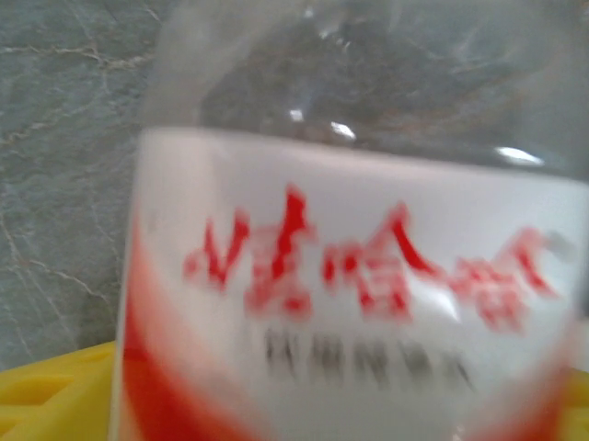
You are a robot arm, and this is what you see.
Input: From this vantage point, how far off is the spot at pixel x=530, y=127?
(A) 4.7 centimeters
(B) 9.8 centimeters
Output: (B)
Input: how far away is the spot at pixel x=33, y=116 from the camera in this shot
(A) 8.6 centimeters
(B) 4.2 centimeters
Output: (A)
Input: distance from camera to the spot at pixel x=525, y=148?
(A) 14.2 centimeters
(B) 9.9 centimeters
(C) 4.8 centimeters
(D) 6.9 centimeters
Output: (B)
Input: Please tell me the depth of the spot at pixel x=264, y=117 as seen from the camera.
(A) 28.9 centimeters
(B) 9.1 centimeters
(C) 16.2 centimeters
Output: (B)
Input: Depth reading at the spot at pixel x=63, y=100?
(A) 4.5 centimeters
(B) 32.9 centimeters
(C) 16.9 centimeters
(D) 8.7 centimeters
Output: (D)
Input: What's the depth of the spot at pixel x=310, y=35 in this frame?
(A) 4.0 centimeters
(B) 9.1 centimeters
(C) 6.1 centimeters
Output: (B)
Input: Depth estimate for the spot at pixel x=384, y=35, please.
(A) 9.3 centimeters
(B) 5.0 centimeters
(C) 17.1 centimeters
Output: (A)
